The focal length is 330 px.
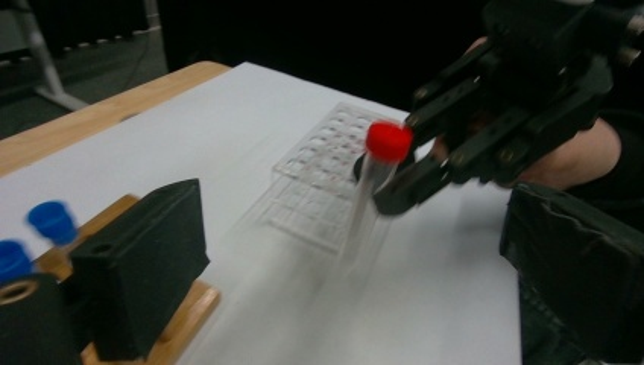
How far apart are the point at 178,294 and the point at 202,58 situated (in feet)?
5.201

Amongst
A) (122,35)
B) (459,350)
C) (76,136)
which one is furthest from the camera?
(122,35)

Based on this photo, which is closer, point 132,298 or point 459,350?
point 132,298

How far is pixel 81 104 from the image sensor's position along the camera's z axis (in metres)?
1.491

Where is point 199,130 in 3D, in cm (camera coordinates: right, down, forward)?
(-16.4, -7.1, 44.3)

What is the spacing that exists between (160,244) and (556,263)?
0.284 feet

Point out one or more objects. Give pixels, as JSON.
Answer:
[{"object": "clear grid", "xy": [319, 183]}]

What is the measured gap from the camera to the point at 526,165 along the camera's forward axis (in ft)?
0.564

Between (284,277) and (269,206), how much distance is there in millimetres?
90

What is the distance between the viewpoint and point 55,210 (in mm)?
157

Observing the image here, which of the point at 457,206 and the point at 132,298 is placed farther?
the point at 457,206

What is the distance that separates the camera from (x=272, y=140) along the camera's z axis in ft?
1.461

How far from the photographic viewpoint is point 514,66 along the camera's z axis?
188 mm

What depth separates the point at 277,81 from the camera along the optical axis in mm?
594

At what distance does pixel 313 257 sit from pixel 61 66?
2.206 metres

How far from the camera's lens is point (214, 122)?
0.461 meters

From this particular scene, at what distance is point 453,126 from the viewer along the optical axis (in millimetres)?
212

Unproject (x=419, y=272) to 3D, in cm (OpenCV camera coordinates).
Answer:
(9.2, 8.4, 30.9)
